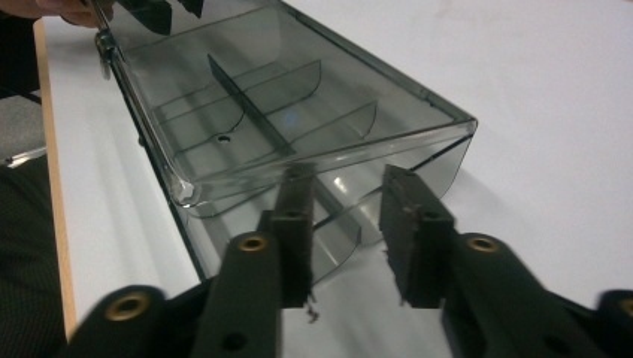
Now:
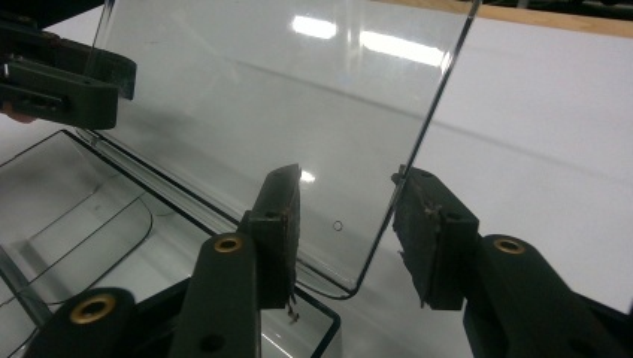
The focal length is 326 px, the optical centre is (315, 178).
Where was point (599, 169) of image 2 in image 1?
out of view
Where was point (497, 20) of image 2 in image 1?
out of view
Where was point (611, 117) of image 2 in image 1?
out of view
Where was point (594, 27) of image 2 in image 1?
out of view
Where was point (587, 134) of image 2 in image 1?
out of view
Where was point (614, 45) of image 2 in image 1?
out of view
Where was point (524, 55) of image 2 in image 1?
out of view
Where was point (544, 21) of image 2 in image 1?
out of view
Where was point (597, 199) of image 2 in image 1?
out of view
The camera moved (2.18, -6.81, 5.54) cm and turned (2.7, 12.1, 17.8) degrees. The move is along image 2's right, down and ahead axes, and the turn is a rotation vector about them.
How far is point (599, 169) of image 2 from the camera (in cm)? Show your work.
Same point in image 1: out of view, so can't triangulate
Depth by eye ~ 17.5 cm
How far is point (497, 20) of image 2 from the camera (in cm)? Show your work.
Same point in image 1: out of view, so can't triangulate
Depth by eye ~ 30.9 cm
